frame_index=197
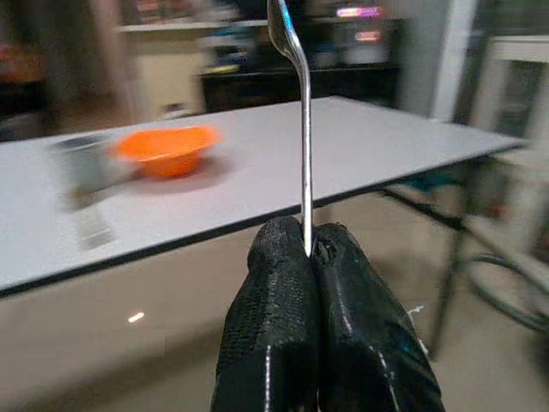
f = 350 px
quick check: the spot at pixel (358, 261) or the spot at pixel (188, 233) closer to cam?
The spot at pixel (358, 261).
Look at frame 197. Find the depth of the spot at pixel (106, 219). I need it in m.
Roughly 0.485 m.
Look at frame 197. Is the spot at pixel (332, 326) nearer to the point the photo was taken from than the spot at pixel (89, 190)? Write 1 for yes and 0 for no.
1
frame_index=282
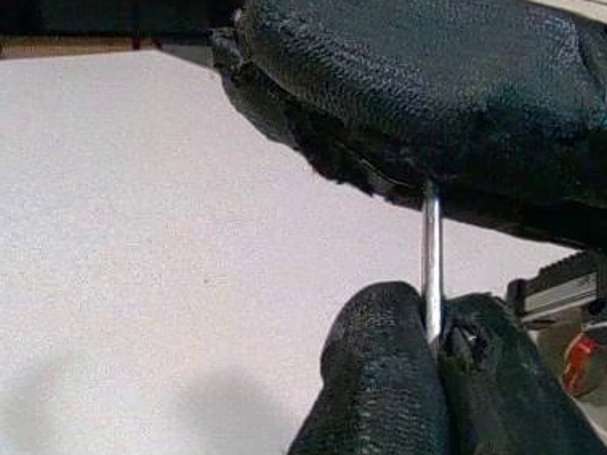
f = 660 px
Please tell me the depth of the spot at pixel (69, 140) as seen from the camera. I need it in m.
Roughly 0.579 m.
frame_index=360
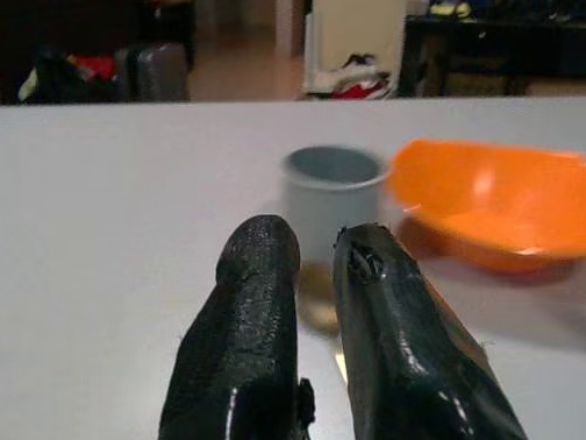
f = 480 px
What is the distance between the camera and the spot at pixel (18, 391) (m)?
The depth is 0.270 m.
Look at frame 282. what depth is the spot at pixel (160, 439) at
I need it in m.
It's about 0.276 m away.
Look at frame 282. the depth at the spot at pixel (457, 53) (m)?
Around 0.082 m.
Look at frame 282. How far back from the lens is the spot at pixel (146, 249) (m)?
Its depth is about 0.421 m.
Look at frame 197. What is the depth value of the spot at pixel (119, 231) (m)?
I'd say 0.455 m.
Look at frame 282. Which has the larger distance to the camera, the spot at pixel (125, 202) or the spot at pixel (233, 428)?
Looks like the spot at pixel (125, 202).
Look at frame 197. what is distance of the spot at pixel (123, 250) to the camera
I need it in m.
The spot at pixel (123, 250) sits about 0.415 m away.
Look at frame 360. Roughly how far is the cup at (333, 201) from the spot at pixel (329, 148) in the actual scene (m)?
0.071 m or so.
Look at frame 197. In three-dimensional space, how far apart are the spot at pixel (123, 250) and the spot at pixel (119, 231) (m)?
Close to 0.050 m.
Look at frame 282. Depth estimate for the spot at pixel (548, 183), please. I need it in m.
0.086 m or so.
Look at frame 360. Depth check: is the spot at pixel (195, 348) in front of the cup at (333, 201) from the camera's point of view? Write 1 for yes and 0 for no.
1
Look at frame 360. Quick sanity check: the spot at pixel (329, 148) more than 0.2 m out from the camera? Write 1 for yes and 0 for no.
1
